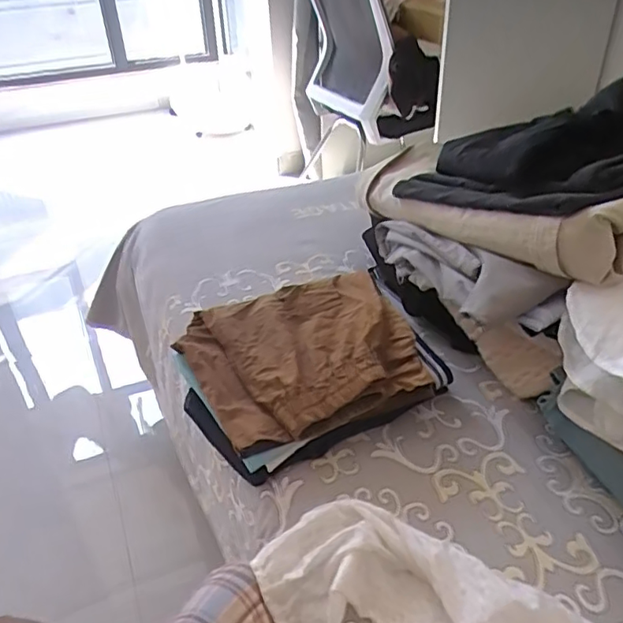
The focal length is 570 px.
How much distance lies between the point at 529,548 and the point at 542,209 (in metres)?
0.346

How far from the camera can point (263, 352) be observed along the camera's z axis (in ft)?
2.362

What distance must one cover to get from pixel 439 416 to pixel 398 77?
1.557 meters

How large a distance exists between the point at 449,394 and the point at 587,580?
269 millimetres

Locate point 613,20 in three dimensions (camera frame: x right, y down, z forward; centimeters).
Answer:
(105.4, -101.6, 199.1)

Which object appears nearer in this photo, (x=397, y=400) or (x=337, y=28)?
(x=397, y=400)

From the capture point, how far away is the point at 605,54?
6.676 feet

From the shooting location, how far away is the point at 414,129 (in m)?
1.928

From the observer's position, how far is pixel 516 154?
0.666 m

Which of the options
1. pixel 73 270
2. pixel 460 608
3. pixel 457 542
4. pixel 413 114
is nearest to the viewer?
pixel 460 608

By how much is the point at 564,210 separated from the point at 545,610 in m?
0.376

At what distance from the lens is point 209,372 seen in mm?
705

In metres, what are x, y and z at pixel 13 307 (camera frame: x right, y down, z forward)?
(-1.089, -0.016, 2.084)

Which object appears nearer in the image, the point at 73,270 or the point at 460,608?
the point at 460,608

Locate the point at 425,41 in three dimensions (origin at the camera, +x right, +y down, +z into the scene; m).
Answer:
(0.408, -0.968, 2.041)

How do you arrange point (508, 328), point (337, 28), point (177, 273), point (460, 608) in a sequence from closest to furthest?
1. point (460, 608)
2. point (508, 328)
3. point (177, 273)
4. point (337, 28)

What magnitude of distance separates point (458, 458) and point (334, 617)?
238 millimetres

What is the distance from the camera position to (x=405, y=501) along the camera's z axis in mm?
603

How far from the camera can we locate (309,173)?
244.7 centimetres

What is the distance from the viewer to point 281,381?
660mm

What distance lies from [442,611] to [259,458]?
240mm

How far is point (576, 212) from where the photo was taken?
57.9 centimetres

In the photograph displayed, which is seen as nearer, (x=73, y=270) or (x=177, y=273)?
(x=177, y=273)
